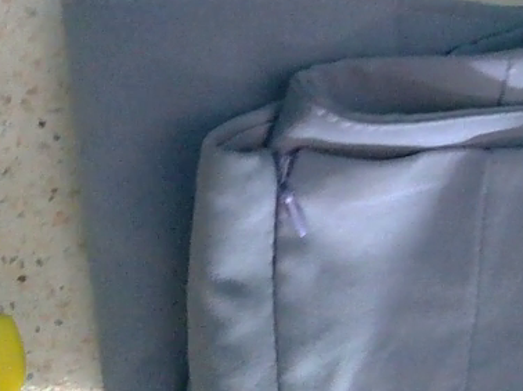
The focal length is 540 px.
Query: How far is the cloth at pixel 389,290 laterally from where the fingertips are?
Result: About 3.4 cm to the right.
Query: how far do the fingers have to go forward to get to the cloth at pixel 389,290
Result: About 6.8 cm along the axis.
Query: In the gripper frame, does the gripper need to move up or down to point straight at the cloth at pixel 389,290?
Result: Move down.
